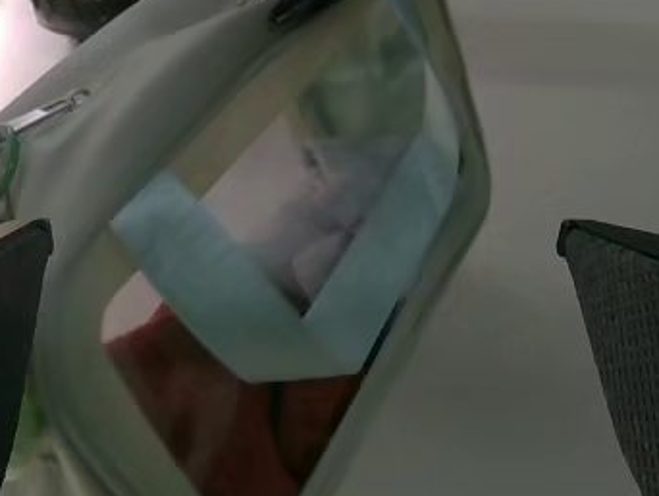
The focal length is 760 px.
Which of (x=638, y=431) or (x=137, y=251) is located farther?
(x=137, y=251)

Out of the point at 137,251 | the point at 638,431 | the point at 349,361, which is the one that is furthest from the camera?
the point at 349,361

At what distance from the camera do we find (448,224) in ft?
0.93

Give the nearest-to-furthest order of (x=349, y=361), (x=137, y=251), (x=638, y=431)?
(x=638, y=431) < (x=137, y=251) < (x=349, y=361)

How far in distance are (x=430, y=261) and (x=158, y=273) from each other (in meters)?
0.11

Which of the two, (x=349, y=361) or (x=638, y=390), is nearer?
(x=638, y=390)

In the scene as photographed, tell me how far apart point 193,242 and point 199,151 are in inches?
0.99

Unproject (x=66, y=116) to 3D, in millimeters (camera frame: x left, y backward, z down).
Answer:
(69, -193, -35)

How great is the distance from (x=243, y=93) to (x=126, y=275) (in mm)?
61

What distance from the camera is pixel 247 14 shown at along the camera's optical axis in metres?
0.21

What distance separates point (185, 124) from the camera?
0.651 feet

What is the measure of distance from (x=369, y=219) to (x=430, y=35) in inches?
2.74

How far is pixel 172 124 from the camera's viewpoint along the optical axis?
0.20m

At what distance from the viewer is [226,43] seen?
0.20 m

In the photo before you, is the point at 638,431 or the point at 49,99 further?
the point at 49,99

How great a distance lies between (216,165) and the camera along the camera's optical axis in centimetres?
21.0

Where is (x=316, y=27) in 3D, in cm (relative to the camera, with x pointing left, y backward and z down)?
(0.4, -22.3, -6.5)

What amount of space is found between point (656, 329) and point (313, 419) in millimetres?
185

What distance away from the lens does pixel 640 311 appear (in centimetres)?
8.9

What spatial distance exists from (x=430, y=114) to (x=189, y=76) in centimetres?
10.3

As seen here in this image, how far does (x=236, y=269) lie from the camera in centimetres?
20.7

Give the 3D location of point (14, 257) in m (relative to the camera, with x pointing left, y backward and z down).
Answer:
(0.036, -0.084, 0.001)

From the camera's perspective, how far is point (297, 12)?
0.21 meters
